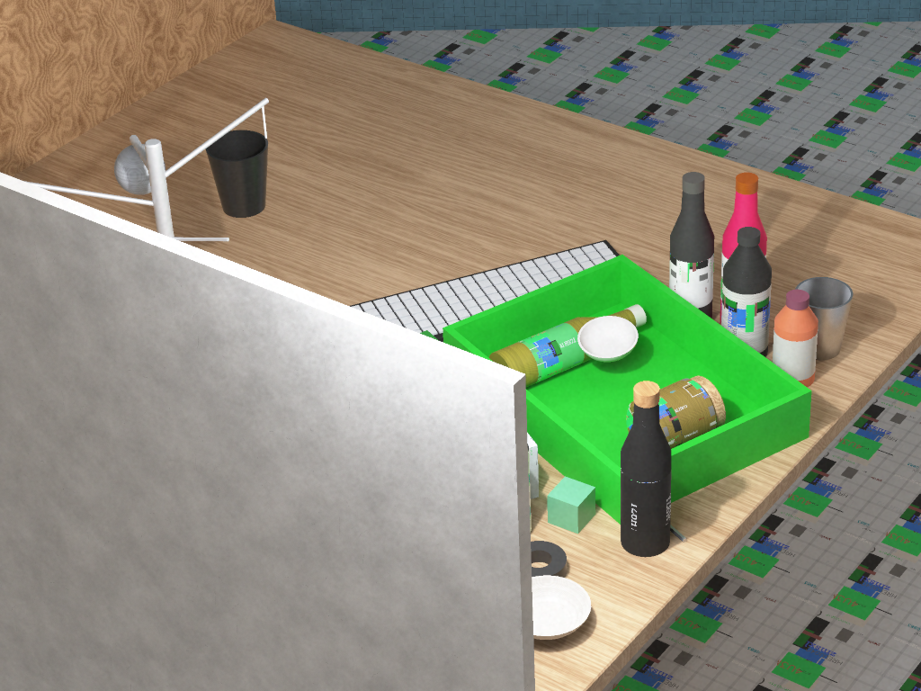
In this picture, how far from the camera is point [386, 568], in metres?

2.35

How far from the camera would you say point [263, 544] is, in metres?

2.46

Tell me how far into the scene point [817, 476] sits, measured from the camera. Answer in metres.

3.79

